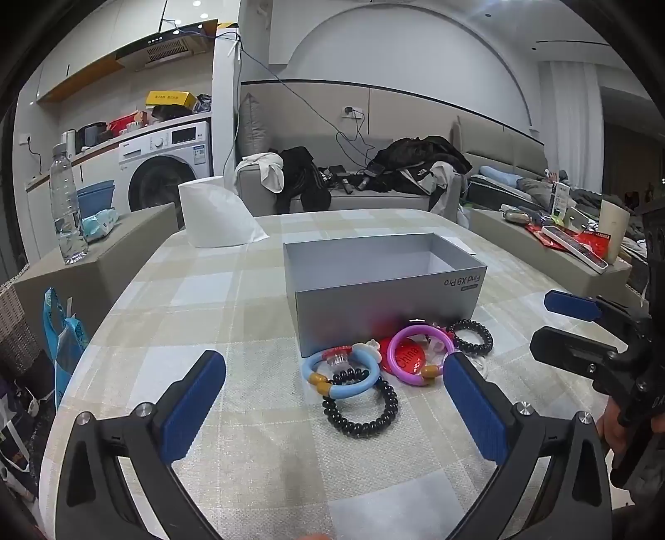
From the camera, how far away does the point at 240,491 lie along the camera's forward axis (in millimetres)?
102

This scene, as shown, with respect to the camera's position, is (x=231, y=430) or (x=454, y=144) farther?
(x=454, y=144)

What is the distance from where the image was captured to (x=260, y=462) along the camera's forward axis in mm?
121

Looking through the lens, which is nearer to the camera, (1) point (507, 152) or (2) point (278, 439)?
(2) point (278, 439)

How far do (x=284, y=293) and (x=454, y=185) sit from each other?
1.495 m

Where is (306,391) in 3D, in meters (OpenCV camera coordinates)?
(-0.019, 0.078, 0.174)

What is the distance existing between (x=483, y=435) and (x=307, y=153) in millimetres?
1609

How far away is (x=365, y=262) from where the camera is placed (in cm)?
28.6

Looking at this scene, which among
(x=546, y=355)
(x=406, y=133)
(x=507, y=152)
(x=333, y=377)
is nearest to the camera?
(x=546, y=355)

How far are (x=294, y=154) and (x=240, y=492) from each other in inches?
61.46

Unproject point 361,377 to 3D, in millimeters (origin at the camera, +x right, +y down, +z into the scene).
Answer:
(21, 67, 175)

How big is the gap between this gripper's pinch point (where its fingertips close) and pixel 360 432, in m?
0.060

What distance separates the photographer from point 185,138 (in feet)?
3.504

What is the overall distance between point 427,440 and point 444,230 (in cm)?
48.3

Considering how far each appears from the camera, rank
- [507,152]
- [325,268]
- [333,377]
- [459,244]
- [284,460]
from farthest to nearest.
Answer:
[507,152] → [459,244] → [325,268] → [333,377] → [284,460]

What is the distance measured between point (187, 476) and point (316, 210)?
1262mm

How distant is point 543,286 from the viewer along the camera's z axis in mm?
308

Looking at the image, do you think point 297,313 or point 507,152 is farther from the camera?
point 507,152

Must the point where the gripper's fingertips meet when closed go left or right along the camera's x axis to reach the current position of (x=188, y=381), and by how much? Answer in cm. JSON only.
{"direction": "left", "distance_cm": 5.2}

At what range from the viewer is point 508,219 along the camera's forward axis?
45.8 centimetres

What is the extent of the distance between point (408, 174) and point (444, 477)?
162.0cm

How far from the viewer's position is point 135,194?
1.090 m

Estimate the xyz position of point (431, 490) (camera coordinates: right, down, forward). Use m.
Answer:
(0.057, 0.119, 0.103)

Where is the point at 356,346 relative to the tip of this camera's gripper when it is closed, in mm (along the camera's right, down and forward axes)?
(20, 15, 67)

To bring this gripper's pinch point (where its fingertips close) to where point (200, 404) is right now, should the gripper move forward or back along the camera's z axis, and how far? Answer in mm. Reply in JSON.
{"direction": "back", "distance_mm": 52}

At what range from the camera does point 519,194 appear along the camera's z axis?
1488mm

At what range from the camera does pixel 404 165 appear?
144.6 cm
